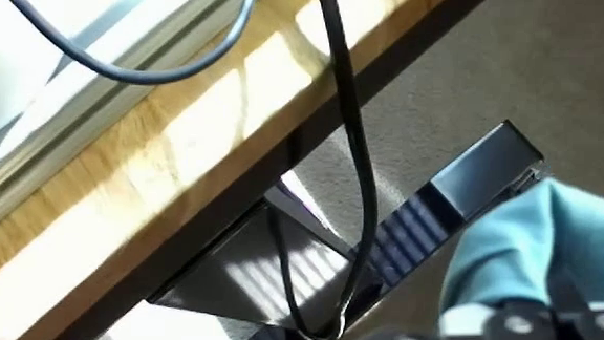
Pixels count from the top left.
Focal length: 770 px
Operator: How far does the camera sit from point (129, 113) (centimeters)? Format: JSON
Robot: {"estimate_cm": 39.1}
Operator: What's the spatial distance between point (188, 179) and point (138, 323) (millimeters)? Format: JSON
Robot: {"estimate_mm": 840}
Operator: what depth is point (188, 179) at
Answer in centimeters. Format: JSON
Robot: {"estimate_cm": 37.5}
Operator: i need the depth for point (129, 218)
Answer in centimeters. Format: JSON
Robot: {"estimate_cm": 37.8}
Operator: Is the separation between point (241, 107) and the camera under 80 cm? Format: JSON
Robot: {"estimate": true}
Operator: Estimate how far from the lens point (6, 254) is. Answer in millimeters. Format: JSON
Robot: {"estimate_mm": 389}
